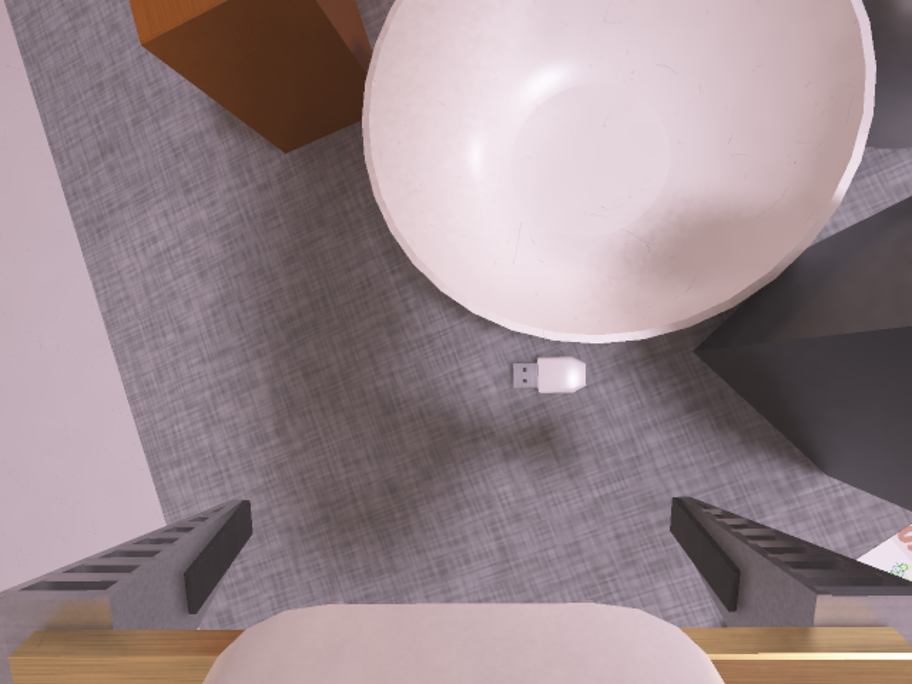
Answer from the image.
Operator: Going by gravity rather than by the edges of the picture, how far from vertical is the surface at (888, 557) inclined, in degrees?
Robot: 90°
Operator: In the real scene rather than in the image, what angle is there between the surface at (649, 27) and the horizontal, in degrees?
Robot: 43°
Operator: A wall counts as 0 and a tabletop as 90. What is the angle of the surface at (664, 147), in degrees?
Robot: 88°
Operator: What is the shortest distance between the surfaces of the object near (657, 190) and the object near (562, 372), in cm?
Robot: 2.9 cm
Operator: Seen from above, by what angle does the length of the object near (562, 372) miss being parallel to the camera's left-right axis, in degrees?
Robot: 1°
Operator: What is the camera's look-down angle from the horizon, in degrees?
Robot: 78°
